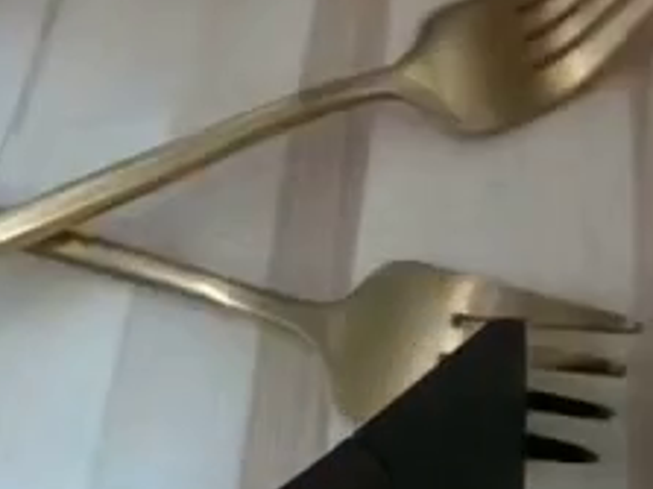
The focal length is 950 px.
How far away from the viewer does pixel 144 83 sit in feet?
0.614

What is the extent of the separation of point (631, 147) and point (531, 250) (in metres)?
0.019

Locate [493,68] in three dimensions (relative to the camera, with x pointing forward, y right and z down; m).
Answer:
(0.137, 0.024, -0.026)

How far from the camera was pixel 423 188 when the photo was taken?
14.0cm

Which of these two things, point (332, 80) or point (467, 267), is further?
point (332, 80)

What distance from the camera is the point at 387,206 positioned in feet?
0.469

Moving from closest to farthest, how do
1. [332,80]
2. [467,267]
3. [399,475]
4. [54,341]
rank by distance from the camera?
1. [399,475]
2. [467,267]
3. [332,80]
4. [54,341]

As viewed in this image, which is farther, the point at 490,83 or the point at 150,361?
the point at 150,361

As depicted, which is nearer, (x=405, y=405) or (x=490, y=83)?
(x=405, y=405)

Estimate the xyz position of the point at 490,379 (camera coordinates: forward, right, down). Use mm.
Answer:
(87, 15, 12)

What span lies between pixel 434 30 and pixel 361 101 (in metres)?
0.016

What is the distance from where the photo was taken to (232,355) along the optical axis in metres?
0.151

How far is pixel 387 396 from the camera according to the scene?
129 millimetres

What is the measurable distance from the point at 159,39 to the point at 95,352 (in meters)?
0.060

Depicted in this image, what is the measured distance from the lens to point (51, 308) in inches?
7.06

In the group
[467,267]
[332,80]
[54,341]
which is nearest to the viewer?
[467,267]

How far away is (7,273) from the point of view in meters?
0.190

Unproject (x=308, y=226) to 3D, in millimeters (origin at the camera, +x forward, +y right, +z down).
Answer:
(151, -2, -3)

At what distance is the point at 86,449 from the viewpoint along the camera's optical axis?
0.532 ft

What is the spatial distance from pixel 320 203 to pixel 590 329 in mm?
51

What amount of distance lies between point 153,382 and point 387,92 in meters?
0.058

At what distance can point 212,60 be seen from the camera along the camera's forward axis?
0.178 m

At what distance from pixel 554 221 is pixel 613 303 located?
15 millimetres
